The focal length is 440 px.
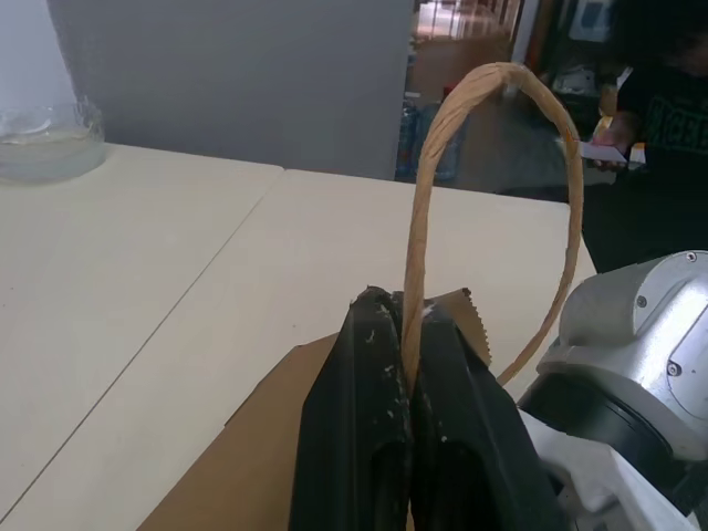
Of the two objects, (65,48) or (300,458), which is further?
(65,48)

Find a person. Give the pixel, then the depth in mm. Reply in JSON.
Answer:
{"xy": [664, 123], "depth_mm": 968}

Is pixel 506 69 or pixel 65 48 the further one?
pixel 65 48

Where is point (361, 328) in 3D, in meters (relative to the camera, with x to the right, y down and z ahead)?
(0.001, 0.010, 0.074)

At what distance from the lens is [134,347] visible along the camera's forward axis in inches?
14.13

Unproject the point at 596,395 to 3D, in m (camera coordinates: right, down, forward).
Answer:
(0.084, 0.044, 0.149)

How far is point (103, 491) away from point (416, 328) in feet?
0.925

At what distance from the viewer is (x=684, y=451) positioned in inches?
5.55

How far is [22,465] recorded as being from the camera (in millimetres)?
274

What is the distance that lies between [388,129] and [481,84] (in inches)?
26.89

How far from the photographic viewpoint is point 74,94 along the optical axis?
2.416 ft

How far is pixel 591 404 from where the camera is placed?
148 millimetres

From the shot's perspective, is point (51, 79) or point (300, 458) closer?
point (300, 458)

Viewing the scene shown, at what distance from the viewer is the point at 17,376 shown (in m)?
0.330

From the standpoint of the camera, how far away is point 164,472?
0.899ft

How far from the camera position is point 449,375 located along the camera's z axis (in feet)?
0.212

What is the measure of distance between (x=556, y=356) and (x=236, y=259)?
1.167 feet

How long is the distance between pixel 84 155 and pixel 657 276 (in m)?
0.681
